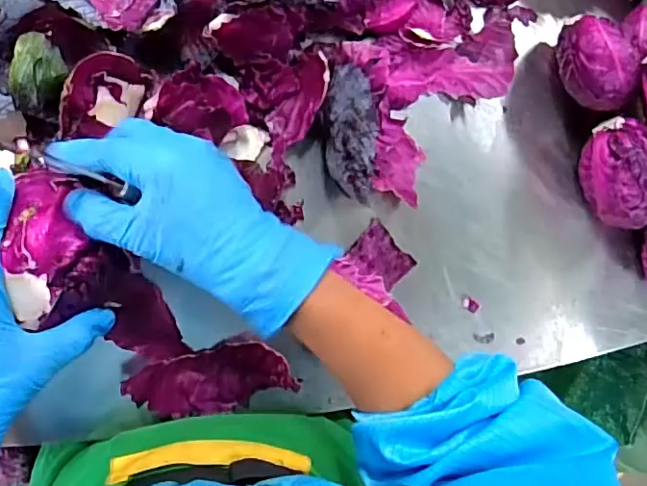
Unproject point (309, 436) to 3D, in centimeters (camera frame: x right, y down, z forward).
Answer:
(-0.5, 14.5, 43.7)

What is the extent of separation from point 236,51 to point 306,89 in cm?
6.1

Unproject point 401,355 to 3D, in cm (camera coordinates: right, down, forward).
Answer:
(4.7, 6.2, 33.8)

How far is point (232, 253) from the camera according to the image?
12.20 inches

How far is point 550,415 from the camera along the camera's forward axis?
31.3cm

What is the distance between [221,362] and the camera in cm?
45.6

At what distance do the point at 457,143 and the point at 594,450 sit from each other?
31.6cm

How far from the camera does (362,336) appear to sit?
336 mm

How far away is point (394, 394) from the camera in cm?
34.2

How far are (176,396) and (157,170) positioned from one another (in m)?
0.217

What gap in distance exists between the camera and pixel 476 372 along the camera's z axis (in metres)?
0.335

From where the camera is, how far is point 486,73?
1.700 feet

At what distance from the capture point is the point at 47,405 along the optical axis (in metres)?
0.566

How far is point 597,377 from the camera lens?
1040 millimetres

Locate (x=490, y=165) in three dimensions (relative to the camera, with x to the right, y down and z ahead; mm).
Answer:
(165, -72, 551)
